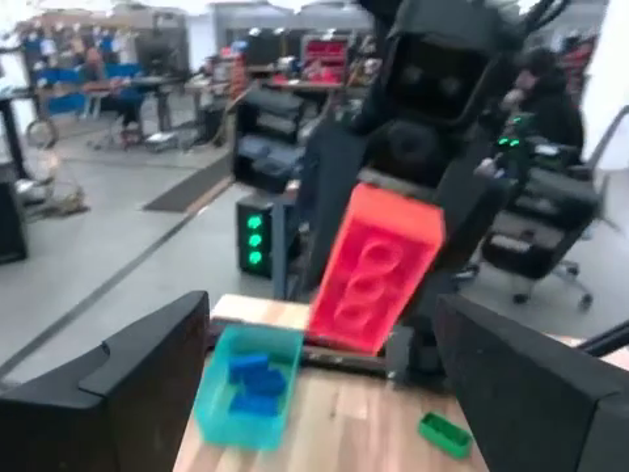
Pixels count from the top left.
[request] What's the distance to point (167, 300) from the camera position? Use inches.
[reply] 94.9
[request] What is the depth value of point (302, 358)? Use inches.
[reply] 27.1
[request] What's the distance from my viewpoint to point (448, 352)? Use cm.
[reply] 10.0
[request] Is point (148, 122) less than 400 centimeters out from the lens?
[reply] no
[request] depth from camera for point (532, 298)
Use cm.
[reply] 260.2
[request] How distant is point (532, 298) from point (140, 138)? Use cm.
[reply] 507.4
